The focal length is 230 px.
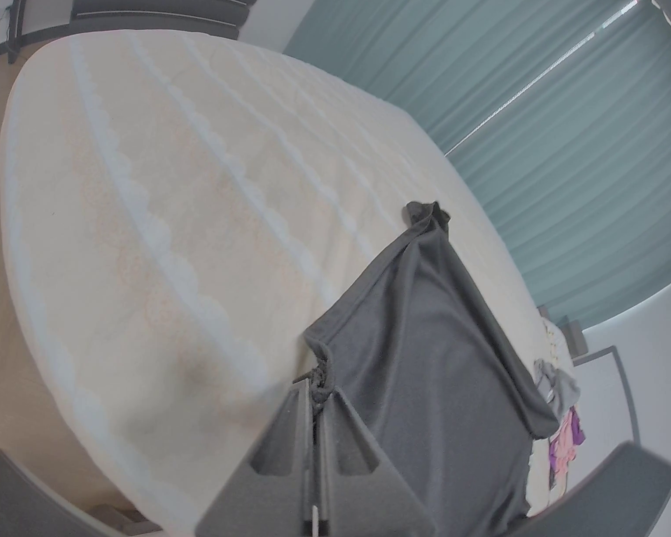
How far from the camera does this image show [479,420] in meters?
0.210

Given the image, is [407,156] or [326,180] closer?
[326,180]

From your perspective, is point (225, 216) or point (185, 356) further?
point (225, 216)

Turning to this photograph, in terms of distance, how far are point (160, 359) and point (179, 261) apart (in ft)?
0.173

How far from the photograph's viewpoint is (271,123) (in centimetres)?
21.5

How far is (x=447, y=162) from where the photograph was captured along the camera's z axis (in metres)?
1.020

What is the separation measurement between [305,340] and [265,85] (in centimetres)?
33.1

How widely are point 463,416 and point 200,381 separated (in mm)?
247

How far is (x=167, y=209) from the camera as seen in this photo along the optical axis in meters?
0.112

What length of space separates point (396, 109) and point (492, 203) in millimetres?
906

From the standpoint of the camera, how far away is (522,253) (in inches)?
52.15

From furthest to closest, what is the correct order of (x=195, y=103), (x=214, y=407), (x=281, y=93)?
(x=281, y=93)
(x=195, y=103)
(x=214, y=407)

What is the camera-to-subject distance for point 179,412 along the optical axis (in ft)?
0.253

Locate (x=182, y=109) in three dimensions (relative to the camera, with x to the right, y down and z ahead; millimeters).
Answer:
(-131, -142, 147)

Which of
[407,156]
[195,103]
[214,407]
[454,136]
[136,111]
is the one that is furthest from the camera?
[454,136]

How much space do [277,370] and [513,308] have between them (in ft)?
2.354

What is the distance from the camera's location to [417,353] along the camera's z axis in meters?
0.192

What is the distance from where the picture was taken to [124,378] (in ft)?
0.224

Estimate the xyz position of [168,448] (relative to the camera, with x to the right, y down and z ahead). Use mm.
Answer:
(-72, 80, 67)

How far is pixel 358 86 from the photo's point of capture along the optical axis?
1.401 m

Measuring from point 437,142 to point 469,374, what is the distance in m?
1.552

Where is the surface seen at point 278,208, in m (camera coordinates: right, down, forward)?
(-0.043, -0.047, 0.168)

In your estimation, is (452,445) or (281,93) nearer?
(452,445)
